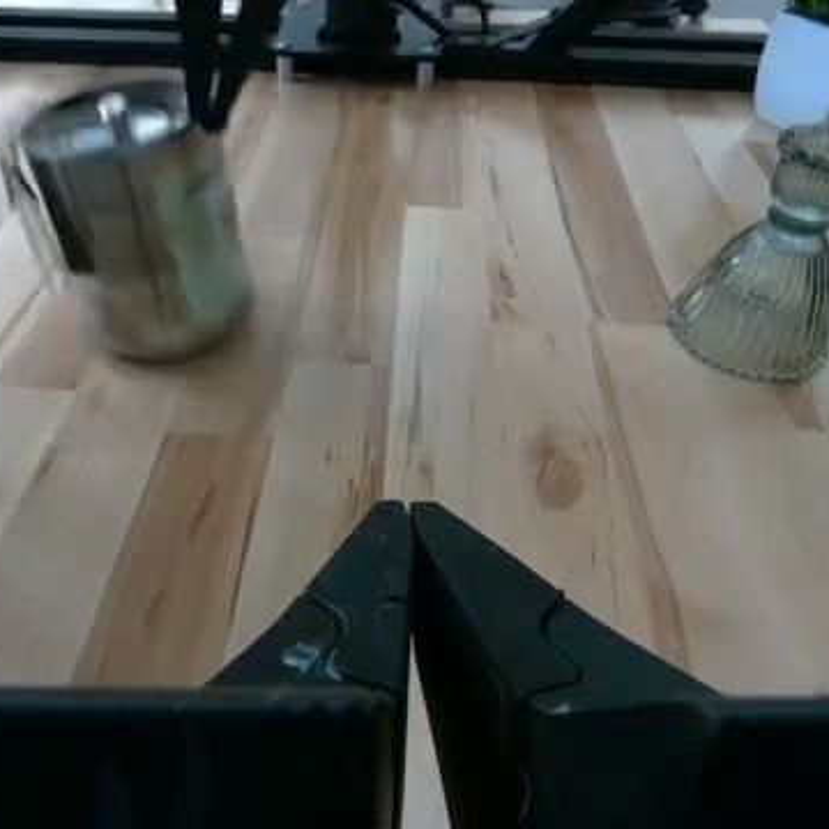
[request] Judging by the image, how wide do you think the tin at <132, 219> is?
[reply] 8 centimeters
